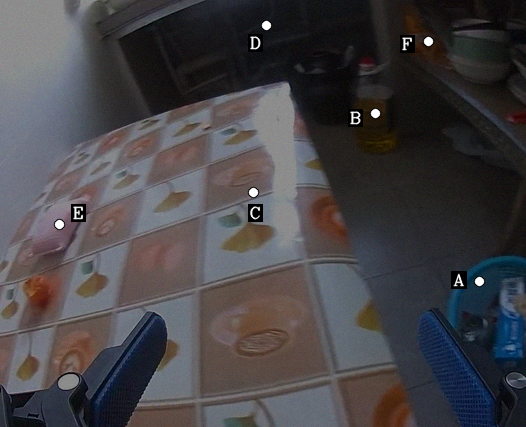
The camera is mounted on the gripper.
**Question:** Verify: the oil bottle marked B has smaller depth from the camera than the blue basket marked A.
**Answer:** no

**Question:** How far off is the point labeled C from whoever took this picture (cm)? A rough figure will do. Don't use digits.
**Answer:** thirty-four centimetres

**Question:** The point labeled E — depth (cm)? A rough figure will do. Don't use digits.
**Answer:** thirty-nine centimetres

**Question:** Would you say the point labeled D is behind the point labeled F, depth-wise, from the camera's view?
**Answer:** yes

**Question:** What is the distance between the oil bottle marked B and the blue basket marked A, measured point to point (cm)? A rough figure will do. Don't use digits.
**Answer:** seventy-five centimetres

